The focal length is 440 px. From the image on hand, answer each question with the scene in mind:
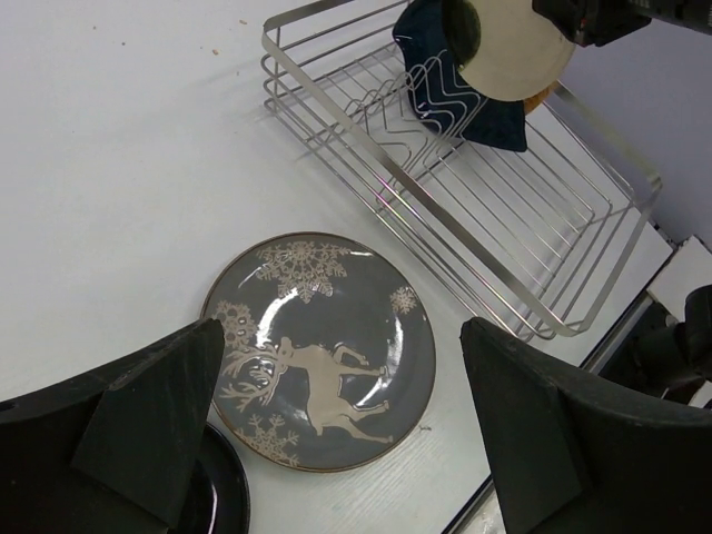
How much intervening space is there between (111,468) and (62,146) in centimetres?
40.5

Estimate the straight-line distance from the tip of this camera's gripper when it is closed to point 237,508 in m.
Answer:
0.230

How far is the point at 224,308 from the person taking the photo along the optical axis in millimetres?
362

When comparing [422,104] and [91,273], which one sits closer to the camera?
[91,273]

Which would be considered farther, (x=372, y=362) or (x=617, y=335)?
(x=617, y=335)

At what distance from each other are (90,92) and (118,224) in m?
0.151

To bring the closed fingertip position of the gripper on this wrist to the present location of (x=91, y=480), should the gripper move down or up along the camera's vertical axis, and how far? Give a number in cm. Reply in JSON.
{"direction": "down", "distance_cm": 2.1}

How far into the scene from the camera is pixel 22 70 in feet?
1.331

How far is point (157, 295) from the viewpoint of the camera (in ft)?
1.186

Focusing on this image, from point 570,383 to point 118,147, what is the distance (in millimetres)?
442

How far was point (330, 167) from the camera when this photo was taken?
1.582 feet

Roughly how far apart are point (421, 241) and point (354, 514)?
11.01 inches

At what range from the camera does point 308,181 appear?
46.9 centimetres

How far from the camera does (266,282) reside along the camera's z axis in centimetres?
39.0

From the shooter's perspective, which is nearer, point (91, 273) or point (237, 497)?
point (237, 497)

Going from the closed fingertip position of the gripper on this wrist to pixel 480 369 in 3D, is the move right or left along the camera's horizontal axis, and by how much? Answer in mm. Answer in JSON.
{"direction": "right", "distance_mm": 41}

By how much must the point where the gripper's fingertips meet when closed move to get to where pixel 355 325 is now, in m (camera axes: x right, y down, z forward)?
(0.002, 0.032, 0.258)

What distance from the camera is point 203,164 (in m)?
0.431

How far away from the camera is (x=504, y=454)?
10.7 cm

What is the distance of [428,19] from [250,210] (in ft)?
1.006

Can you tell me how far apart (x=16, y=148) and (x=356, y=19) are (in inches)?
17.36

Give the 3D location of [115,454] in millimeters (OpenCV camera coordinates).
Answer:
(-47, 35, 84)

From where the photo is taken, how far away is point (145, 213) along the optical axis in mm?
388

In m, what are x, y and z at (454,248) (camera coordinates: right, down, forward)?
(0.110, -0.029, 0.504)

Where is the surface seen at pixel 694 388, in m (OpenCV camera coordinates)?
(0.429, 0.148, 0.551)

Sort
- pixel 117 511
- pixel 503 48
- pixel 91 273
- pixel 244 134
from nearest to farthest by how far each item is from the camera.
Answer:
pixel 117 511, pixel 91 273, pixel 503 48, pixel 244 134

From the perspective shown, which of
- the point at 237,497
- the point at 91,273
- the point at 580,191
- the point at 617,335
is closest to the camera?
the point at 237,497
